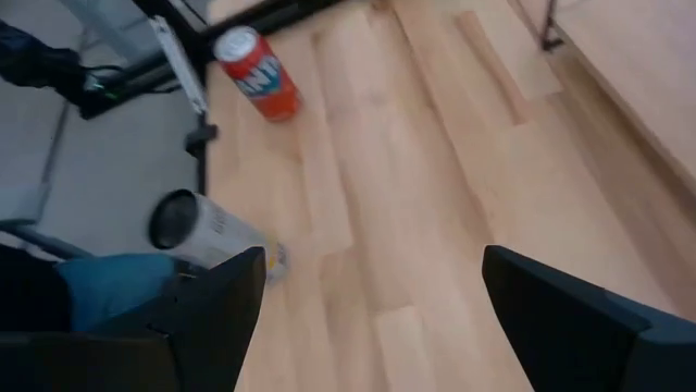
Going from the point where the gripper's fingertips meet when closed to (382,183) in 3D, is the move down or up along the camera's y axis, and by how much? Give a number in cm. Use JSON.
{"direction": "up", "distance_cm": 3.6}

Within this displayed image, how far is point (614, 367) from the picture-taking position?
0.201ft

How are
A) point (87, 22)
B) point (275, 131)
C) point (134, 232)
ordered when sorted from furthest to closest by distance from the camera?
point (87, 22) > point (134, 232) > point (275, 131)

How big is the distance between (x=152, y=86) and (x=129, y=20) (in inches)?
99.89

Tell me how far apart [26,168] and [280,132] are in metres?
2.696

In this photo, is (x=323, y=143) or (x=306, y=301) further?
(x=323, y=143)

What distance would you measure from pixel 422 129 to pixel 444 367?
0.868ft

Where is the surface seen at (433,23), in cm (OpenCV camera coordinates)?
(12.4, -24.8, 49.7)

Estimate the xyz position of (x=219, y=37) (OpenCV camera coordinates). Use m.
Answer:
(-0.231, -0.291, 0.635)

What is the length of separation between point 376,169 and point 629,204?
0.253 meters

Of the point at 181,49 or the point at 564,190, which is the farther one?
the point at 181,49

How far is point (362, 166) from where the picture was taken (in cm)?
43.9

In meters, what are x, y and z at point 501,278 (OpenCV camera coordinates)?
(0.043, 0.022, 0.097)

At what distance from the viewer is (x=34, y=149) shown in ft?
7.746

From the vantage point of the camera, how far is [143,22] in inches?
100.87

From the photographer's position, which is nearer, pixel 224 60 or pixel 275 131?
pixel 224 60

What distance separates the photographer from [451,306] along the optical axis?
34.0 cm

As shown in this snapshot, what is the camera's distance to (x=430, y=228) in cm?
37.9

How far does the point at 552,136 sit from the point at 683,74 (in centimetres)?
11.1

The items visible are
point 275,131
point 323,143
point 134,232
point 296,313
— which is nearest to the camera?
point 296,313

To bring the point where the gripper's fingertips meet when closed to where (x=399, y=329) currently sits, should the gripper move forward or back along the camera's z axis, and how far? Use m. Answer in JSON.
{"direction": "forward", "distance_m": 0.238}

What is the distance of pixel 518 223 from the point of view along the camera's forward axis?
351 millimetres

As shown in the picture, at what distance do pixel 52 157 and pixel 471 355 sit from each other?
9.215 ft

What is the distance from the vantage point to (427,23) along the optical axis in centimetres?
50.0

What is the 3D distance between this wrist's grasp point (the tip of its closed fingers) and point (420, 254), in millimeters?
273

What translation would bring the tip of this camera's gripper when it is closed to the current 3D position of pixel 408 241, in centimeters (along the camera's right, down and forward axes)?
(5.6, 2.8, 27.1)

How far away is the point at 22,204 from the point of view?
2.141 m
